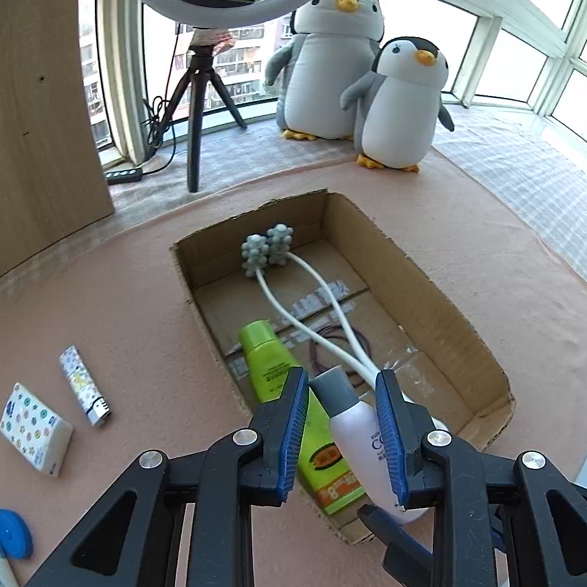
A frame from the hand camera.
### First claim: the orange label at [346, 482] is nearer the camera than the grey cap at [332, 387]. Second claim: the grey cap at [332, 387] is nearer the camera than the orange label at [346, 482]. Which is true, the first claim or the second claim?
The second claim.

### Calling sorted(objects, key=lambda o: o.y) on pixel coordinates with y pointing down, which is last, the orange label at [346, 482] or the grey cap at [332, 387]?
The orange label.

